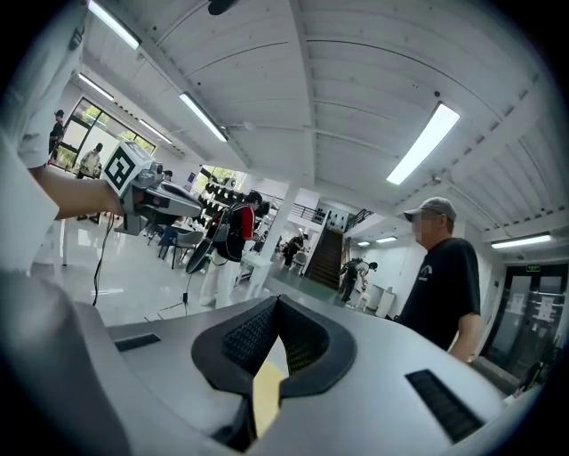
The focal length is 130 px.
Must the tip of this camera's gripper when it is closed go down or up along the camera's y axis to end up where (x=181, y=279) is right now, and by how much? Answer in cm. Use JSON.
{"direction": "down", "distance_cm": 72.4}

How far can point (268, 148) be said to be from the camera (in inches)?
101.33

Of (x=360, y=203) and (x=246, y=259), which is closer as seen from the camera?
(x=246, y=259)

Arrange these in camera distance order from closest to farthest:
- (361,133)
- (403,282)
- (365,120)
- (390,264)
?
(365,120) < (361,133) < (403,282) < (390,264)

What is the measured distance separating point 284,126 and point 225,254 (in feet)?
6.699

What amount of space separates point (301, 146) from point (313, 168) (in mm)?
498

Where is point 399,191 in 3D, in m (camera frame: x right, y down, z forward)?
(2.157, -0.721, 1.978)

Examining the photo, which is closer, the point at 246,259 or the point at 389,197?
the point at 246,259

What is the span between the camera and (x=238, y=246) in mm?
1482

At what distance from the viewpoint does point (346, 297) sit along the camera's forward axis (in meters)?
3.238

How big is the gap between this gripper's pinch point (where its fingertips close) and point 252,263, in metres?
1.877

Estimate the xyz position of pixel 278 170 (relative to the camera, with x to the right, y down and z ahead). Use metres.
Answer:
(-0.104, -1.538, 3.312)

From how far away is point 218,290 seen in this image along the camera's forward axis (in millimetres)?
1540

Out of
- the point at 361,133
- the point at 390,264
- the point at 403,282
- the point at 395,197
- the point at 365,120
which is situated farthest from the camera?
the point at 390,264

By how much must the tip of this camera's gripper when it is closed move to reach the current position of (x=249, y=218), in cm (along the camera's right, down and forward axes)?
(-36.1, -17.9, 135.0)

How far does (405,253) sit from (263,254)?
3.843m

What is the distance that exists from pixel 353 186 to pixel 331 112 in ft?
5.557

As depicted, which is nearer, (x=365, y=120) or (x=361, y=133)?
(x=365, y=120)

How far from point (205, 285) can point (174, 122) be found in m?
3.847

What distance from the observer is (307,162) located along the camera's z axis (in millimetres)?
2533

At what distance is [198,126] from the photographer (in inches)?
90.15

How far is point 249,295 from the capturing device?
1.957 metres

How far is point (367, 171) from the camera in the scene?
1.998 metres

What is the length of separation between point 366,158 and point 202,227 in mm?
3610

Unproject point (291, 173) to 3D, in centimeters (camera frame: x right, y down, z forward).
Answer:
(20.9, -141.6, 320.3)

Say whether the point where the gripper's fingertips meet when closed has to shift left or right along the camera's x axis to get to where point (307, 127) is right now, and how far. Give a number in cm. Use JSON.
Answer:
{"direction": "right", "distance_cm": 32.1}

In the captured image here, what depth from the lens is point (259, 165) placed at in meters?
3.472
